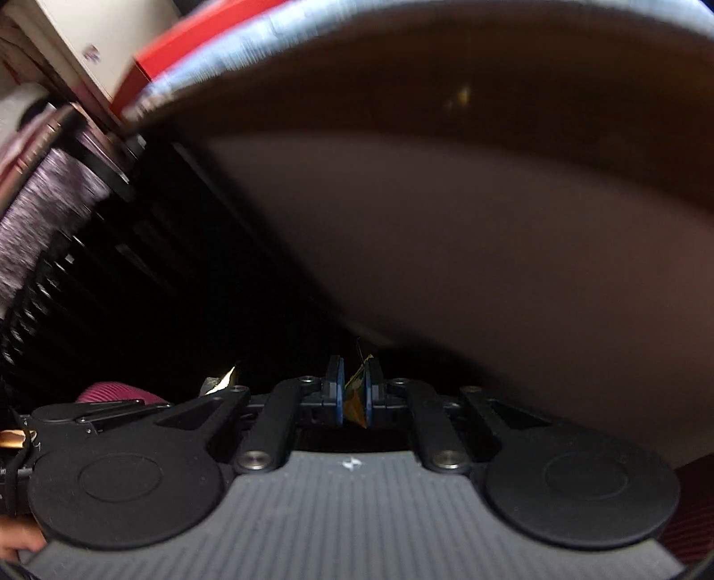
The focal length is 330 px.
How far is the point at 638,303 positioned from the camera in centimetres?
12.0

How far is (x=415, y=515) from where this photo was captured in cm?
4.3

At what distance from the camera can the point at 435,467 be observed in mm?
56

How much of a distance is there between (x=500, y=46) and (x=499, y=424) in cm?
9.8

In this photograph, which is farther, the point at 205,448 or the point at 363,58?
the point at 363,58

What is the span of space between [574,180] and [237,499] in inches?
5.34

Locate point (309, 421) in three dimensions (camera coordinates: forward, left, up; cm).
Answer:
(9.5, 1.3, -4.1)

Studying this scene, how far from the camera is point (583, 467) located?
4.6 cm

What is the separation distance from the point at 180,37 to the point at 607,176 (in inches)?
16.87

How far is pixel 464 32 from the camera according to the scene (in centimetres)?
6.9

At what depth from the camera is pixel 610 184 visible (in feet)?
0.29

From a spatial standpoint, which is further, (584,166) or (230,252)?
(230,252)

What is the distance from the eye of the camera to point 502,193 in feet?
0.44

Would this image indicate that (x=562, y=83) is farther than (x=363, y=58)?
No

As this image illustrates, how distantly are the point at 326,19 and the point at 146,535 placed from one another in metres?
0.15

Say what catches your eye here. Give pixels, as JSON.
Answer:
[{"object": "smaller gold-and-orange wrapper scrap", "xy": [357, 397]}]

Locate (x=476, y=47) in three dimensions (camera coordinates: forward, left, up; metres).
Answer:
(0.072, -0.035, 0.068)

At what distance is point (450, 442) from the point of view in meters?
0.06
